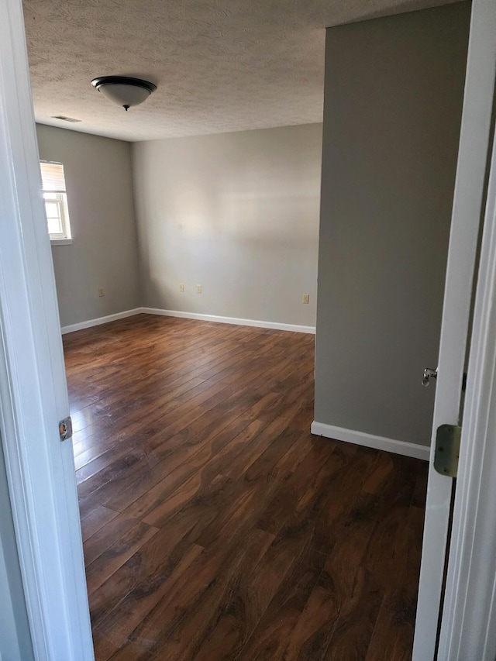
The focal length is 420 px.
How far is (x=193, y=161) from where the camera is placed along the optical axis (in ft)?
18.1

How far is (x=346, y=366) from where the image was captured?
2.62 m

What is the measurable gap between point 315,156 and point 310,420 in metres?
3.17

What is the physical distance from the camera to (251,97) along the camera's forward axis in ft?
11.6

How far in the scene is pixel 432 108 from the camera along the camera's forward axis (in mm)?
2113

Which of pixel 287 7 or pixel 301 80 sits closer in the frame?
pixel 287 7

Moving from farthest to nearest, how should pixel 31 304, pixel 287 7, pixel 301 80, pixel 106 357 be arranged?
pixel 106 357
pixel 301 80
pixel 287 7
pixel 31 304

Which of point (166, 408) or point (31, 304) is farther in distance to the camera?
point (166, 408)

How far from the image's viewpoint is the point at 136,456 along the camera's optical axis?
256 cm

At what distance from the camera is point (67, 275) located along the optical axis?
5.18m

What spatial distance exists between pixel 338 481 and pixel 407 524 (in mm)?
423

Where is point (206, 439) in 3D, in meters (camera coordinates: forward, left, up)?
(2.73, 0.27, -0.71)

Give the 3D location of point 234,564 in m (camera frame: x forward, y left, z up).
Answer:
(1.74, 0.06, -0.97)

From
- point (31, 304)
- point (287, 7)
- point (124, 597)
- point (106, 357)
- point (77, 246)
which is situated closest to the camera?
point (31, 304)

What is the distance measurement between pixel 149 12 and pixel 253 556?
2.59m

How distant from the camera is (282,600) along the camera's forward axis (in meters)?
1.57

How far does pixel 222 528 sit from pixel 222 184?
4426mm

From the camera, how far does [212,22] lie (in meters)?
2.14

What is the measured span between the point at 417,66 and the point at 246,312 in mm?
3765

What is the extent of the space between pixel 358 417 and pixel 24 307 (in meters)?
2.23

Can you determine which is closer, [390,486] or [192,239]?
[390,486]

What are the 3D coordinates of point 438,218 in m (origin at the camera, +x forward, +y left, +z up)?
(2.19, -1.00, 0.59)

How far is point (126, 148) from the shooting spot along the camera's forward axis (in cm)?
586
